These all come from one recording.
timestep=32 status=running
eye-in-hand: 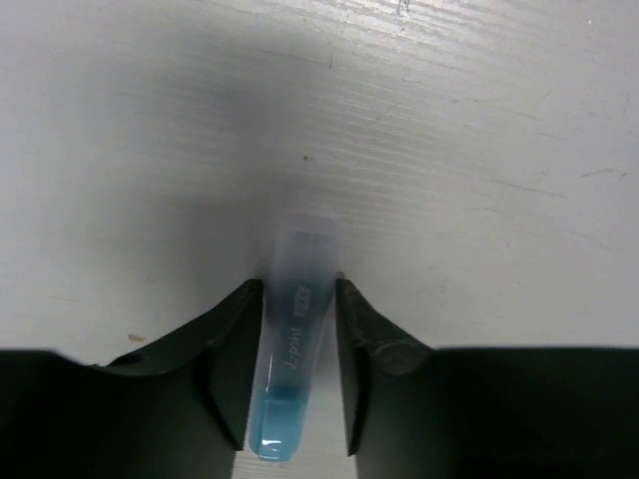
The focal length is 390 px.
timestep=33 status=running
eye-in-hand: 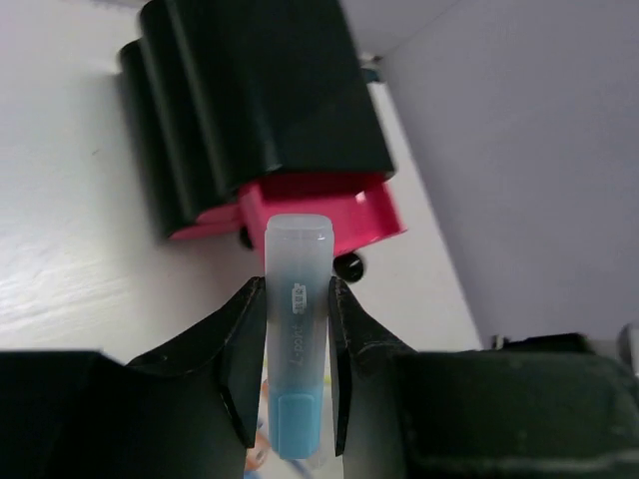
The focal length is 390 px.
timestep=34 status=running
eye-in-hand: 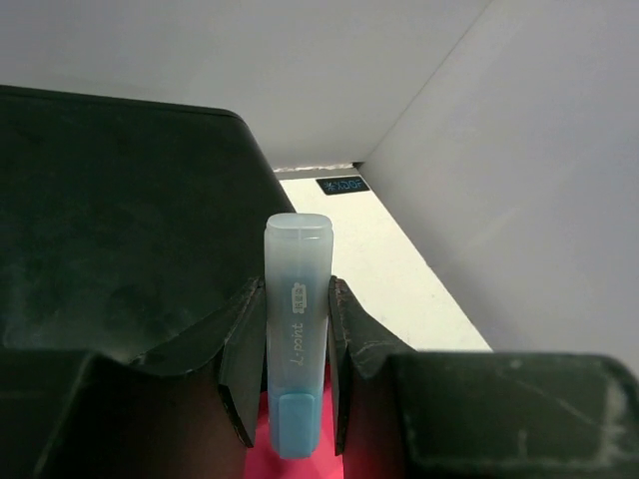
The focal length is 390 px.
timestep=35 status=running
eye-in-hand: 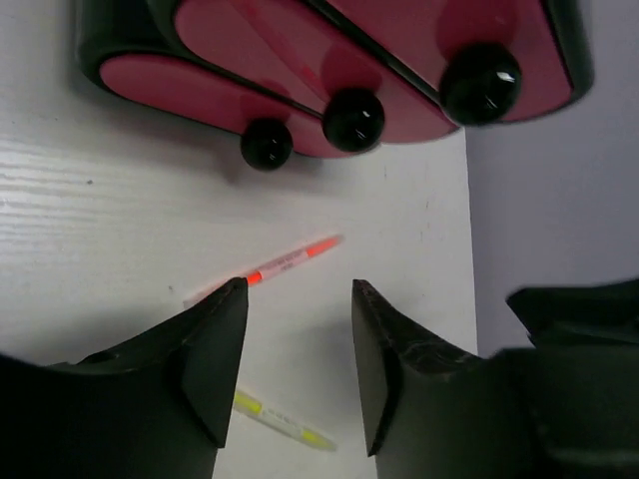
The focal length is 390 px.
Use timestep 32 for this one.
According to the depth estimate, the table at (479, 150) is 12.9 cm from the camera.
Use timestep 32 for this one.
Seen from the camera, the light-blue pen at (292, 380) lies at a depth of 15.6 cm.
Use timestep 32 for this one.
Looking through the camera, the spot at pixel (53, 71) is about 11.1 cm away.
